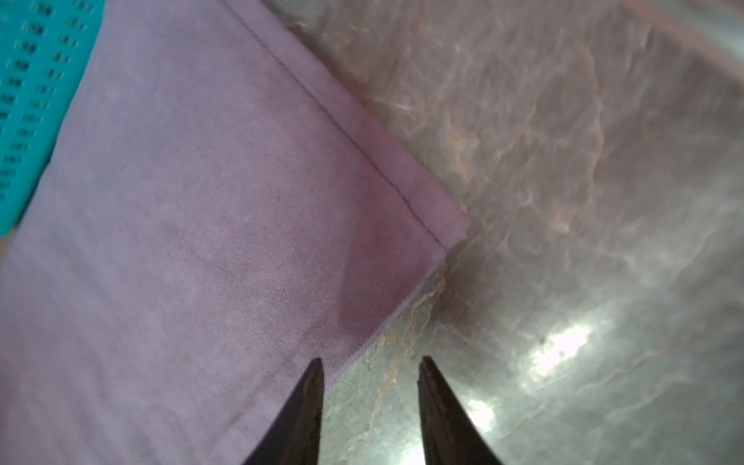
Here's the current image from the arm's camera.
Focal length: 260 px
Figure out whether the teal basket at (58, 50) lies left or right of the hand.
Left.
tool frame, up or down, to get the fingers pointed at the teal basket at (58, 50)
Up.
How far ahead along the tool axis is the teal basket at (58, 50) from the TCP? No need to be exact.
About 10 cm.
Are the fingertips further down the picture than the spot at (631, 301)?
Yes.
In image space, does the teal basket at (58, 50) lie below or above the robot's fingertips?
Above.
